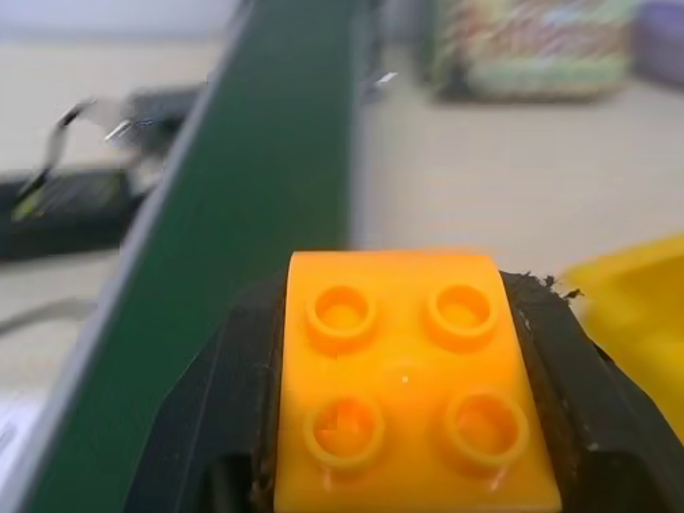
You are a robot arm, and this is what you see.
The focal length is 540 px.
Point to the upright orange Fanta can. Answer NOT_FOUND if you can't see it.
NOT_FOUND
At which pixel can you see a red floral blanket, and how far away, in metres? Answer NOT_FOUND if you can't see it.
NOT_FOUND
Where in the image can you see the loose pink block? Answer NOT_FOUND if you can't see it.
NOT_FOUND
